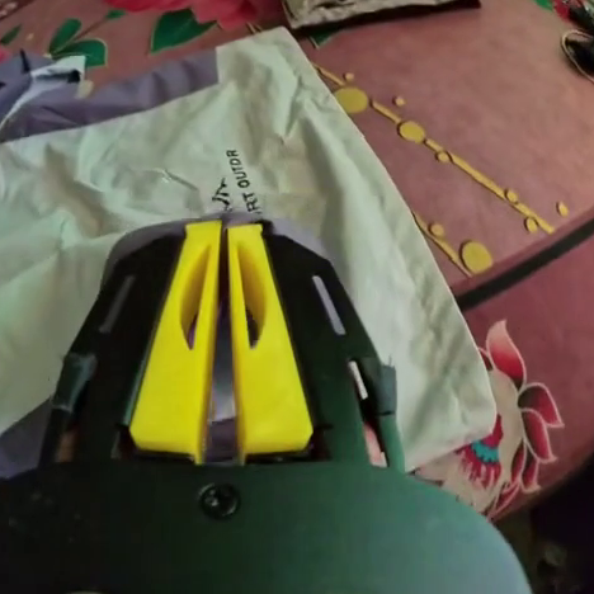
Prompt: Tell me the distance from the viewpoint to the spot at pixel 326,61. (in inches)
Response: about 17.4 in

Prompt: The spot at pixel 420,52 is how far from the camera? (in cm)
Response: about 43.7 cm

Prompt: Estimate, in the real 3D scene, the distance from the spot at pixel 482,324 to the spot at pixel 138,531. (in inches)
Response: about 13.4 in

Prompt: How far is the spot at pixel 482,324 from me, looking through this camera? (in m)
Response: about 0.322 m

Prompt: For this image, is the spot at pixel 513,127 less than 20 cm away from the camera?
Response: no

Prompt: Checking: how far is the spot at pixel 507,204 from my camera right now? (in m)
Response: about 0.354 m

